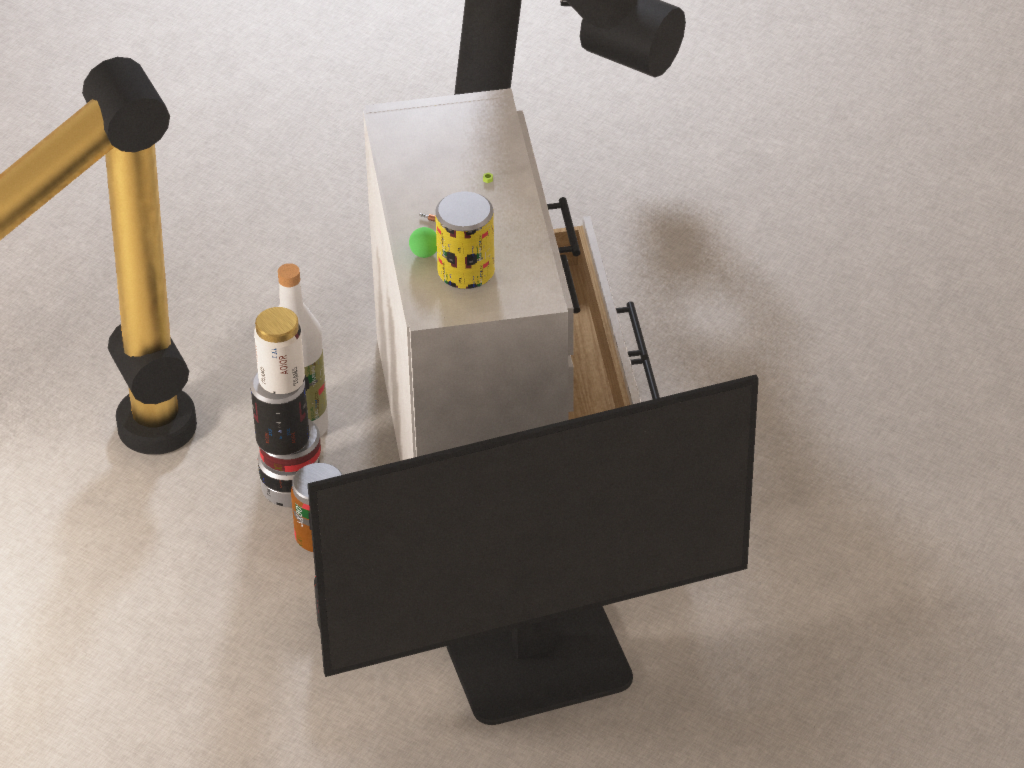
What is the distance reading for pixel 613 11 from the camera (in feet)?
14.615

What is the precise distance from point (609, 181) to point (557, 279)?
0.819 meters

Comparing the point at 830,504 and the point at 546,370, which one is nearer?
the point at 546,370

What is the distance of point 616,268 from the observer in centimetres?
477.5

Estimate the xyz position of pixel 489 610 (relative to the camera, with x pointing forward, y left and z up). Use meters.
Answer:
(4.125, 0.029, -0.294)

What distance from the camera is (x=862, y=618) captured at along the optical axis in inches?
168.68

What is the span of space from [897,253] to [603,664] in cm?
92.5

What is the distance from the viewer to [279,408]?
169.11 inches

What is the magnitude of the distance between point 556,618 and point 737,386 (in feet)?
1.434

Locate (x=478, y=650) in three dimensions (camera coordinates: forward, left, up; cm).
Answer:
(424.1, 4.5, -35.5)

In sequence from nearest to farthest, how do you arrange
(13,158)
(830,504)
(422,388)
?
(422,388) < (830,504) < (13,158)

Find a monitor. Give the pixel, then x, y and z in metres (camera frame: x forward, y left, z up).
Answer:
(534, 545), at (4.065, -0.029, -0.206)

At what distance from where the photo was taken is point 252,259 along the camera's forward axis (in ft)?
15.746

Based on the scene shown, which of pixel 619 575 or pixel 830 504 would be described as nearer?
pixel 619 575

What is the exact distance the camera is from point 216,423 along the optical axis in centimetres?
455.8

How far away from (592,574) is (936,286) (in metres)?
0.888

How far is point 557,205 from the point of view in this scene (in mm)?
4306

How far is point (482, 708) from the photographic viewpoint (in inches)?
164.24

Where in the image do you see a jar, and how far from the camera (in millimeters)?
(279, 350), 4229 millimeters
